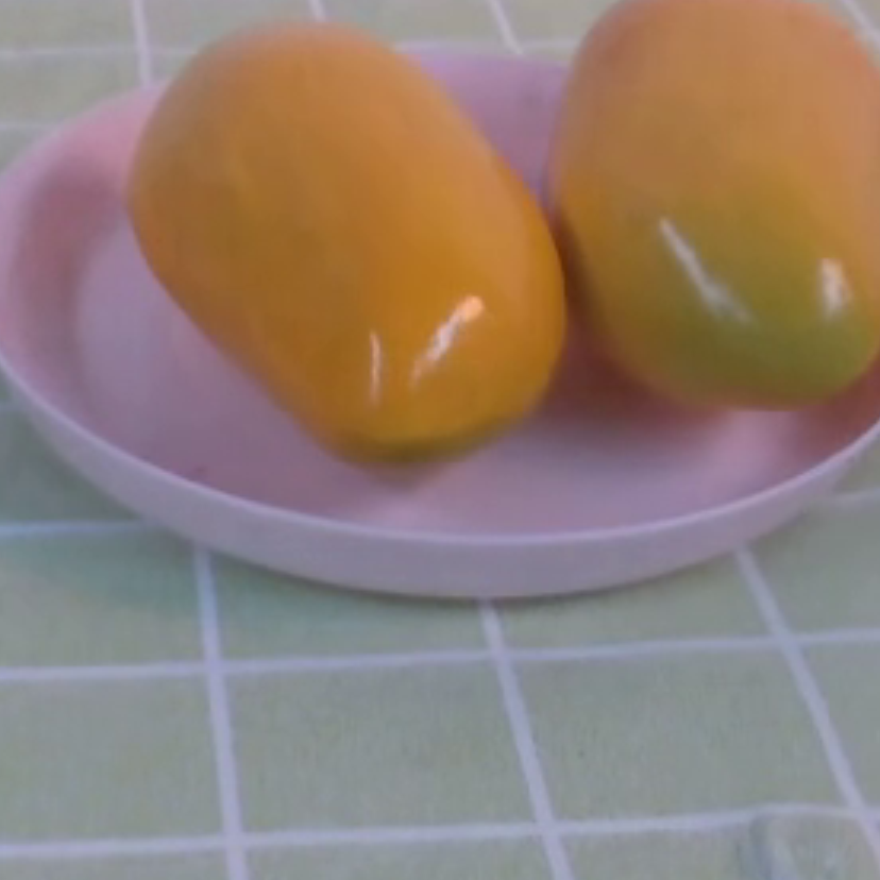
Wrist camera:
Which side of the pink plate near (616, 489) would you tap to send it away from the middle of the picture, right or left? left
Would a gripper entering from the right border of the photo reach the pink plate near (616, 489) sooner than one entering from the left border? yes
